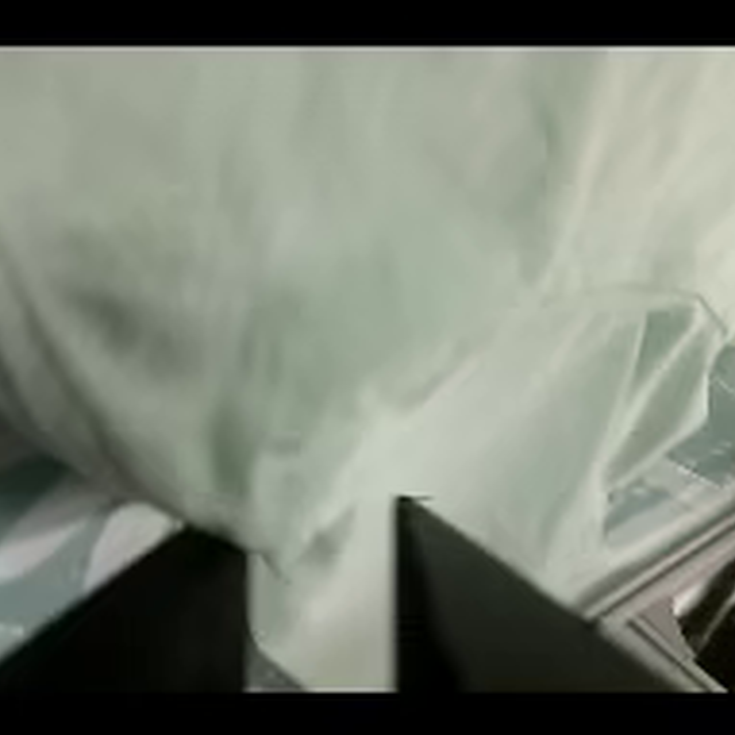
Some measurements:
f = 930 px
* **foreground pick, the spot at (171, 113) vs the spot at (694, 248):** spot at (171, 113)
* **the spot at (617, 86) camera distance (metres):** 0.188
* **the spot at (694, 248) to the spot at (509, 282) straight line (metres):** 0.080
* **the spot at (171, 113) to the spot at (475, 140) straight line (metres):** 0.064
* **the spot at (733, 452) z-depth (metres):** 0.405
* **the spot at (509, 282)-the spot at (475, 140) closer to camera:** spot at (475, 140)
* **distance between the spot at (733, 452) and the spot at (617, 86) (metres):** 0.259
